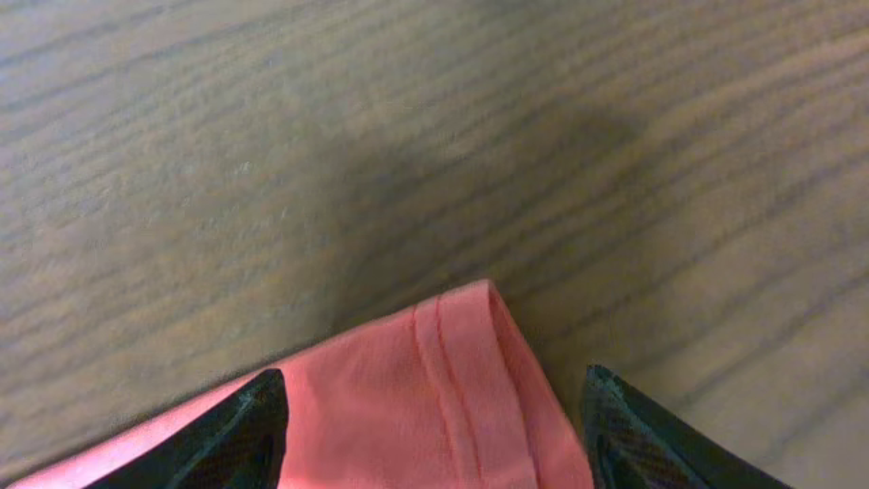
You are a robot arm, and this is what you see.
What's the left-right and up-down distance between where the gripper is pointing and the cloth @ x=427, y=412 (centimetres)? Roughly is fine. The alignment correction needed for the cloth in the gripper's frame is 0 cm left and 1 cm down.
